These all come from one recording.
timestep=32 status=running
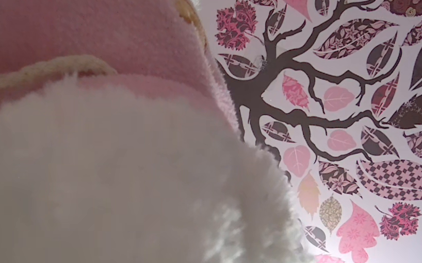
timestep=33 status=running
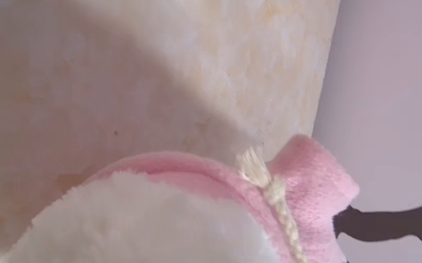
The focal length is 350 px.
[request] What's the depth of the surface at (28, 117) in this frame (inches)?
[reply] ~6.5 in
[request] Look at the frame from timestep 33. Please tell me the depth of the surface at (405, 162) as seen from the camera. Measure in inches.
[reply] ~27.5 in
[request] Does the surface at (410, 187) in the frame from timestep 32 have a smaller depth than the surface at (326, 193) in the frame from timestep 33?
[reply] no
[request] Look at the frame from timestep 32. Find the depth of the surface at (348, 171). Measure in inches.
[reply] ~31.1 in
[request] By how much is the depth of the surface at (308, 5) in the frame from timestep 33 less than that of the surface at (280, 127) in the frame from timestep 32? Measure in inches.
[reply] 7.8 in
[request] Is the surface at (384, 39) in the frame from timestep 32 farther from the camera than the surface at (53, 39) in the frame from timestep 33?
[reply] yes
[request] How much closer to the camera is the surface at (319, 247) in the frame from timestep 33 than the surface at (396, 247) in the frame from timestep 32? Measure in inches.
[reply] 26.6 in
